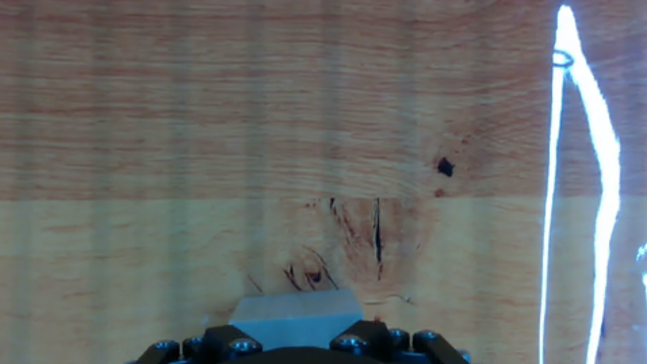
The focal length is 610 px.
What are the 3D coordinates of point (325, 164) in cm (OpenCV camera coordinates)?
(0.1, -0.9, 32.5)

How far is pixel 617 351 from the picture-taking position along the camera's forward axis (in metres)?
0.331

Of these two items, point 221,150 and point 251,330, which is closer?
point 251,330

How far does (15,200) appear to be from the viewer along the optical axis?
31.6 cm

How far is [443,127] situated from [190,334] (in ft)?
0.567

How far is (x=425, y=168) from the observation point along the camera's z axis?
0.327 meters

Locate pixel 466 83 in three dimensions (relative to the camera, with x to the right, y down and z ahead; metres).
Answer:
(0.076, -0.053, 0.329)

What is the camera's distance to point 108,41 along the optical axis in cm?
31.9

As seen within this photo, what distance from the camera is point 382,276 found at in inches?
12.80

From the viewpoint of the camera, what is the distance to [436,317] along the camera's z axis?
326 millimetres

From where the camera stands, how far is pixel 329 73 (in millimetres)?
325

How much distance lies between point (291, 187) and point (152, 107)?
0.085 m

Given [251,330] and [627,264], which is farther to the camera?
[627,264]

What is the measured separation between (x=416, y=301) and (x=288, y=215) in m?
0.081

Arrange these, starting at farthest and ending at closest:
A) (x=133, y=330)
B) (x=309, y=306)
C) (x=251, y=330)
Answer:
(x=133, y=330) > (x=309, y=306) > (x=251, y=330)

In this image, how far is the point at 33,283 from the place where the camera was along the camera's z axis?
31.5cm

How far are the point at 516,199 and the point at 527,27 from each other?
0.301 feet

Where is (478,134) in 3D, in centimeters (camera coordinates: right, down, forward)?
(8.2, -2.5, 32.9)

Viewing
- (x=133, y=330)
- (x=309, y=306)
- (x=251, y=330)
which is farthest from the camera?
(x=133, y=330)

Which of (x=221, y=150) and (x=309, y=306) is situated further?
(x=221, y=150)

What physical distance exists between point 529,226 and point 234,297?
0.161m

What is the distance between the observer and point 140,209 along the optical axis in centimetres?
31.9

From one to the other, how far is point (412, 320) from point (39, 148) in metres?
0.216
